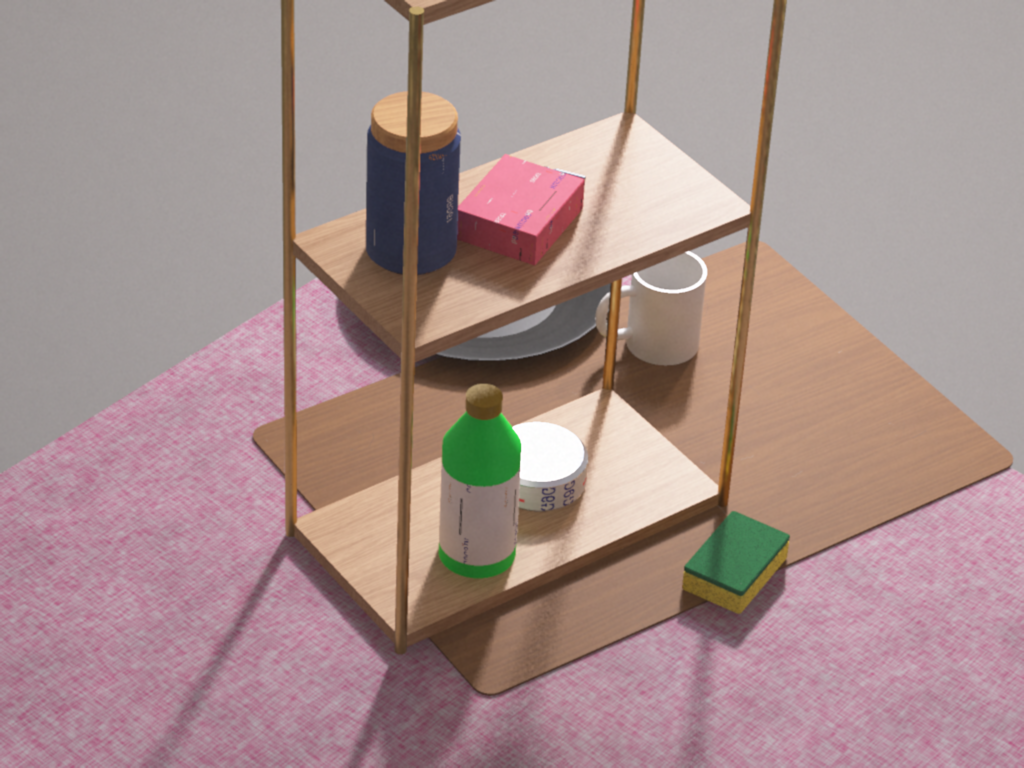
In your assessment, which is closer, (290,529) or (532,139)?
(290,529)

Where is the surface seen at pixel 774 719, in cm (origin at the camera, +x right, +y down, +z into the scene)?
(21.2, 27.1, 241.5)

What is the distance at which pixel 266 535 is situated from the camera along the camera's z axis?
8.394 ft

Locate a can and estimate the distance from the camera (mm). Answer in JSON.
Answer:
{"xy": [550, 467], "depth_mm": 2563}

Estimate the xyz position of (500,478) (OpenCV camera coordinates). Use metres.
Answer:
(-0.009, 0.077, 2.438)

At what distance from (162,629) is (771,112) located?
0.654 m

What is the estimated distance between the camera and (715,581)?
98.23 inches

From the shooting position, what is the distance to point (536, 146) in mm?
2468

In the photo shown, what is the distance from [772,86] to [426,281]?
30.9 centimetres

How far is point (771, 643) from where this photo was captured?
248.2 cm

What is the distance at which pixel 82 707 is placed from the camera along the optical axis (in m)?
2.393

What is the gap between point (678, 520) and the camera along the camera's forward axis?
258.7 cm

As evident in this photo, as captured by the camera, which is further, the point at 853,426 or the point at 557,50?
the point at 557,50

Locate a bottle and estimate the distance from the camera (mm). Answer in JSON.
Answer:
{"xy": [480, 488], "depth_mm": 2440}

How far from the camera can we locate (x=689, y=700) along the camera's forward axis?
2.427 metres

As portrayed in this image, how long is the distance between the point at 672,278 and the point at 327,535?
44.7 cm

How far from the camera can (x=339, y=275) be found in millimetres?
2322

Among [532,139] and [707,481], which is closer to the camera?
[707,481]

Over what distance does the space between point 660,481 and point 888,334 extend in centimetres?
131.2
